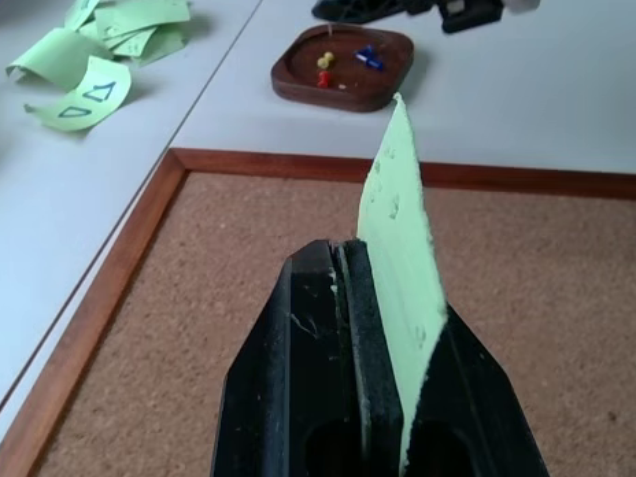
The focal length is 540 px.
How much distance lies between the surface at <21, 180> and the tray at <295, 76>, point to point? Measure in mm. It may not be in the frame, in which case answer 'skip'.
196

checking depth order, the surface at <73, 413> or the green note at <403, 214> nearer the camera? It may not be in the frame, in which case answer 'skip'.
green note at <403, 214>

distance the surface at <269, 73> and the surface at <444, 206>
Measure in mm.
200

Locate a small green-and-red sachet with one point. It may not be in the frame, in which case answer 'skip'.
skip

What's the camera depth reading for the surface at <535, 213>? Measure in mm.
273

